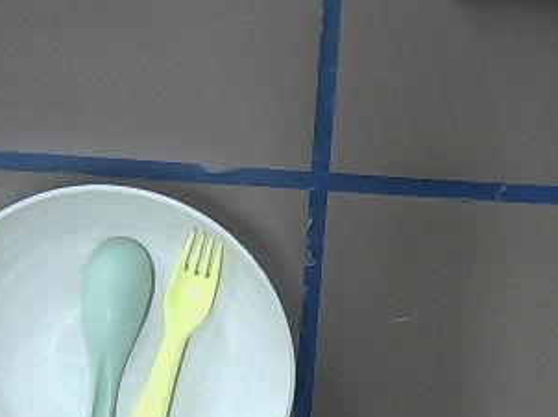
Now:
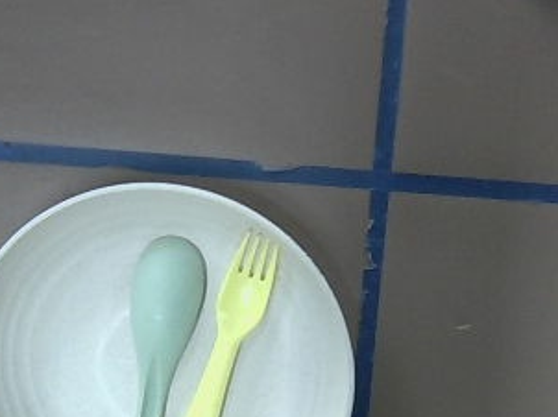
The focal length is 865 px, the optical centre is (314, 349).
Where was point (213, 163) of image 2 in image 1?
[158, 166]
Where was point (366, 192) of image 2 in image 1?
[306, 192]
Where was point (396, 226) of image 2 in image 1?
[334, 224]
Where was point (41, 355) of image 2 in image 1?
out of view
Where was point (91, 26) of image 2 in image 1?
[39, 38]
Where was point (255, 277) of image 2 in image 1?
[201, 275]
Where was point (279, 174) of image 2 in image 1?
[223, 176]
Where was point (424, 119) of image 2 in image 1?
[357, 122]
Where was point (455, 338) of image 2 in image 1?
[393, 330]
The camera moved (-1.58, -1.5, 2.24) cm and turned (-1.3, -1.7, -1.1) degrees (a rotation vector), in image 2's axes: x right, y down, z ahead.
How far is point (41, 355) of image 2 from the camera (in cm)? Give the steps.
Match in image 1: out of view, so can't triangulate
Estimated depth: about 45.8 cm
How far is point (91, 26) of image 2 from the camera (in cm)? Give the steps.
Match in image 1: (39, 38)
Lens distortion: small
Without the rotation = (39, 38) rotated by (1.3, 1.7, 1.1) degrees = (71, 14)
Shift in x = 71 - 91 = -20 px
Pixels from centre = 71 - 314 = -243 px
Depth = (focal length * move right - pixels from centre * move ahead) / shift = (865 * (-1.58) - (-243) * 2.24) / (-20) = (-1366.7 - (-544.32)) / (-20) = -822.38 / (-20) = 41.1 cm
